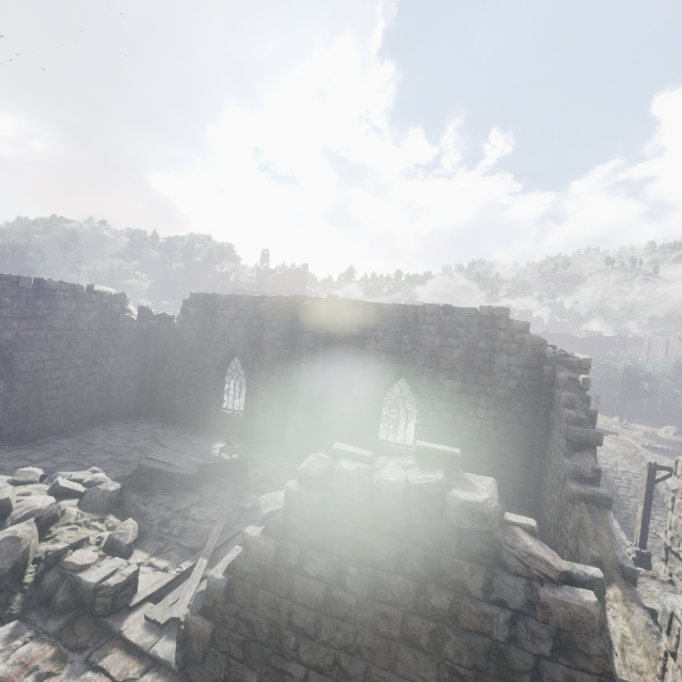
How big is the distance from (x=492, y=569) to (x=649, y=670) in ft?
12.0

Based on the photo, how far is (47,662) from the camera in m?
5.47

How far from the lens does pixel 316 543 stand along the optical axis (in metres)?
4.57

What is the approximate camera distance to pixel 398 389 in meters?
46.9

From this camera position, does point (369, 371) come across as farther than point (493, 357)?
Yes

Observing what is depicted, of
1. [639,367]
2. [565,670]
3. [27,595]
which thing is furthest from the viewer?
[639,367]

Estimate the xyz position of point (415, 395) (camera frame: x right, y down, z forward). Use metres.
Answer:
(2.99, 2.20, 13.67)

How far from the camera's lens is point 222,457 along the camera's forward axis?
1302 centimetres

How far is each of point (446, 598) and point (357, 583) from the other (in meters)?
1.10

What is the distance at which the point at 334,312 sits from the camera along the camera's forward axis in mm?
14774

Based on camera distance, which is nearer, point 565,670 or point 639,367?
point 565,670

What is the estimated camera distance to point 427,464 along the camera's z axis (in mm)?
4416

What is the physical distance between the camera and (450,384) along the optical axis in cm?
1306

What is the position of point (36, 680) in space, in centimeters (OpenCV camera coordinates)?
(-462, 517, 520)

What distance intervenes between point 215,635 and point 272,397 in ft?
36.2

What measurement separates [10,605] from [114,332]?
41.7ft

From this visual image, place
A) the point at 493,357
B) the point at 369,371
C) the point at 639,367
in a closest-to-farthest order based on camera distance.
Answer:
the point at 493,357 < the point at 369,371 < the point at 639,367

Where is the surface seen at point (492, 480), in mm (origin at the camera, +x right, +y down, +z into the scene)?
(1920, 1777, 4321)

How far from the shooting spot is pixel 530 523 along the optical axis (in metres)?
4.11

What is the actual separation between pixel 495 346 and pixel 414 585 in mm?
10099

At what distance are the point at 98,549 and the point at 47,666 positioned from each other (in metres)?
2.56

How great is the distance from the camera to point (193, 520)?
9569mm
